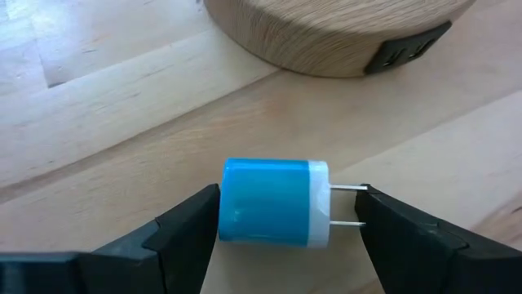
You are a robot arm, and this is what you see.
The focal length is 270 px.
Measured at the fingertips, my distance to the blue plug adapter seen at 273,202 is 1.2in.
